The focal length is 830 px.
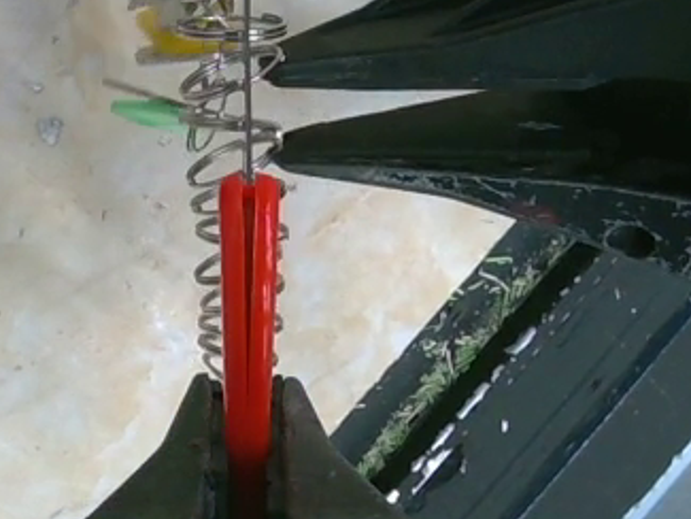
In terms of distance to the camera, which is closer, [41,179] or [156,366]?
[41,179]

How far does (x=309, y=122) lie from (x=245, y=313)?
217 mm

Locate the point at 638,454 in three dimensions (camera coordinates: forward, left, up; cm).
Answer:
(41.3, -14.0, -9.4)

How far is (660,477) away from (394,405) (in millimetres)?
147

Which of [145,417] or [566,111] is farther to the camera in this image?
[145,417]

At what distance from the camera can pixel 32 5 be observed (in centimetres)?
25.8

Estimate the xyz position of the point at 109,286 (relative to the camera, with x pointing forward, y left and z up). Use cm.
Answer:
(28.9, 8.4, -1.0)

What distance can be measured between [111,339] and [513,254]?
0.604 feet

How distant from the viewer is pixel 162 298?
0.980 ft

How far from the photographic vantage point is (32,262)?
0.28 meters

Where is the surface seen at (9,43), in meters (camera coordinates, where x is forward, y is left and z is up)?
(0.258, 0.107, 0.069)

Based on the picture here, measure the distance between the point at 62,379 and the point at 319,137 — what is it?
0.16 meters

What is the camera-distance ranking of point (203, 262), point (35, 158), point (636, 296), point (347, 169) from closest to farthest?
point (347, 169)
point (35, 158)
point (203, 262)
point (636, 296)

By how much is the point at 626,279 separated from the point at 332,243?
0.15 meters

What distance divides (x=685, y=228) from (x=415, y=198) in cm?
17.0

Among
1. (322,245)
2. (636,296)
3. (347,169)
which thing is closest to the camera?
(347,169)

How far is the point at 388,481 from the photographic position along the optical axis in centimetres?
36.6

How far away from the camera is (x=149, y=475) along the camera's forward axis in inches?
3.74

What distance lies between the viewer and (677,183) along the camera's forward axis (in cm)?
17.0

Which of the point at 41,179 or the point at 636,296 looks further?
the point at 636,296

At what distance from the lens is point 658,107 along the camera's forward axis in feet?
0.60

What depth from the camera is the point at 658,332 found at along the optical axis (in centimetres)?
40.2

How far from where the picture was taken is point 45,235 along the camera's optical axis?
0.28m
